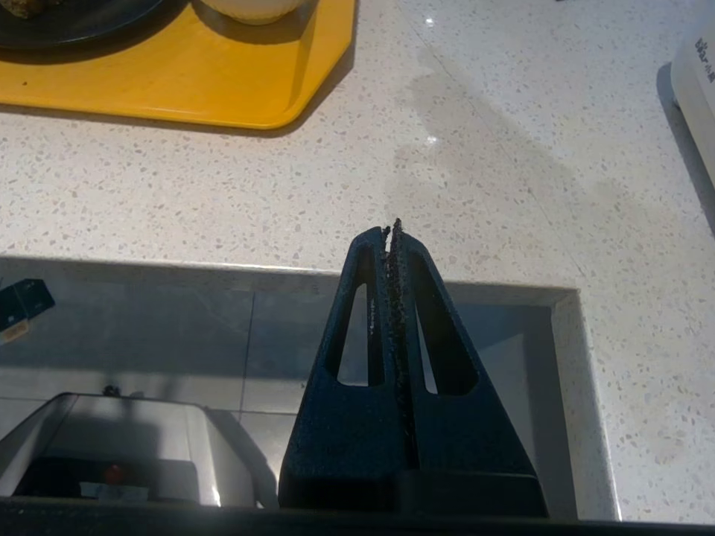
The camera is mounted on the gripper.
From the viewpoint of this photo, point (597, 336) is 0.286 m away.
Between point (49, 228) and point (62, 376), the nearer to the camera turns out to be point (49, 228).
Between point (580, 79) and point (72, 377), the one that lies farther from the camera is point (72, 377).
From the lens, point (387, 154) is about 0.322 m away.
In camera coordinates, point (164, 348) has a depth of 1.093 m.
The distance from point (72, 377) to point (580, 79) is 1.134 m.
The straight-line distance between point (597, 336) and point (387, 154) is 0.173 m.
